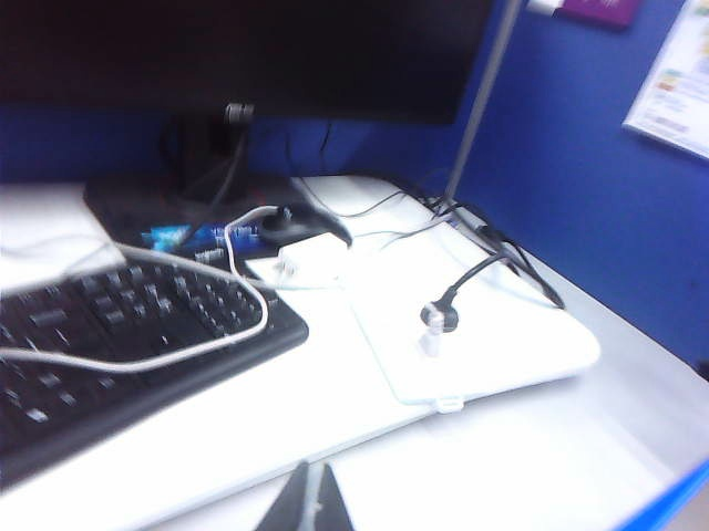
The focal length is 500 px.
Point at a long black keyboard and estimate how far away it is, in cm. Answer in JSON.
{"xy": [141, 310], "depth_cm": 39.4}
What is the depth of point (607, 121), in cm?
72.0
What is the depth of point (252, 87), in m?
0.51
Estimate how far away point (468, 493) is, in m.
0.42
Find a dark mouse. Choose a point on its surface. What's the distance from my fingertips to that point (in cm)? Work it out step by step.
Where the fingertips would meet: at (314, 468), depth ≈ 9.5 cm
Dark mouse: at (296, 221), depth ≈ 56.0 cm
Ahead = object depth - fingertip depth = 56.0 - 9.5 = 46.5 cm
Right of the fingertips ≈ -6.6 cm
Down from the fingertips ≈ -8.8 cm
Straight-line distance = √(ahead² + right² + down²) = √(46.5² + (-6.6)² + (-8.8)²) = 47.8 cm
